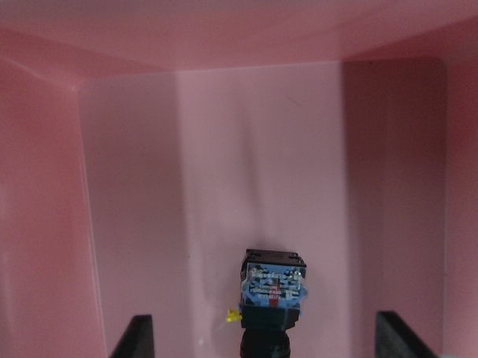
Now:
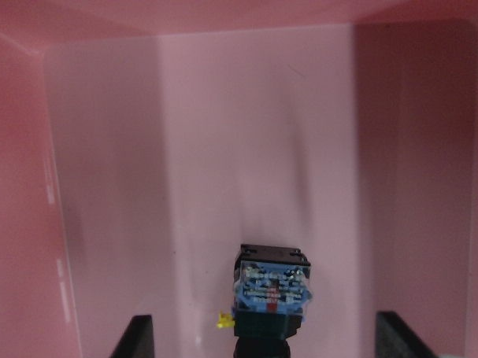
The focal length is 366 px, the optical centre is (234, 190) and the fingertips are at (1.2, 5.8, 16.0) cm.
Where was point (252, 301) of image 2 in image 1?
[256, 298]
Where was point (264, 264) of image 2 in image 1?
[267, 266]
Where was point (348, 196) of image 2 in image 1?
[338, 206]
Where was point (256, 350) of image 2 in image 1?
[260, 340]
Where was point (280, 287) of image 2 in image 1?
[281, 285]
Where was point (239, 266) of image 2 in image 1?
[245, 267]
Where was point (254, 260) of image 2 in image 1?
[258, 262]
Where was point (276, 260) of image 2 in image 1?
[277, 262]
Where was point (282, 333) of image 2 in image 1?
[282, 325]
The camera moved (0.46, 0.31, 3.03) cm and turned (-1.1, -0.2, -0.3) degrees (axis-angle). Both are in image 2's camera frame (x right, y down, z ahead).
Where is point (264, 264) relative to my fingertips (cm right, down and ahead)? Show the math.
In image 1: (267, 266)
Lens distortion: small
Without the rotation = (267, 266) rotated by (1.1, 0.2, 0.3) degrees = (268, 259)
Disparity in y = 259 - 264 = -5 px, too small to triangulate
Estimated depth ≈ 16.9 cm
Right of the camera = (x - centre x) * depth / focal length = (264 - 234) * 16.9 / 366 = 1.4 cm
Down from the camera = (y - centre y) * depth / focal length = (264 - 190) * 16.9 / 366 = 3.4 cm
From the fingertips = (right, down, depth) - fingertips = (1.4, 3.4, 16.9) - (1.2, 5.8, 16.0) = (0.2, -2.4, 0.9) cm
If I closed now, would that point be between the fingertips? no
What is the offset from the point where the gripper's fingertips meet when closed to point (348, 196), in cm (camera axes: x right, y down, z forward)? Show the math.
In image 1: (338, 206)
Lens distortion: small
Without the rotation = (338, 206) rotated by (1.1, 0.2, 0.3) degrees = (339, 200)
Disparity in x = 339 - 348 = -9 px, too small to triangulate
Estimated depth ≈ 19.1 cm
Right of the camera = (x - centre x) * depth / focal length = (348 - 234) * 19.1 / 366 = 5.9 cm
Down from the camera = (y - centre y) * depth / focal length = (196 - 190) * 19.1 / 366 = 0.3 cm
From the fingertips = (right, down, depth) - fingertips = (5.9, 0.3, 19.1) - (1.2, 5.8, 16.0) = (4.7, -5.5, 3.1) cm
If I closed now, would that point be between the fingertips? no
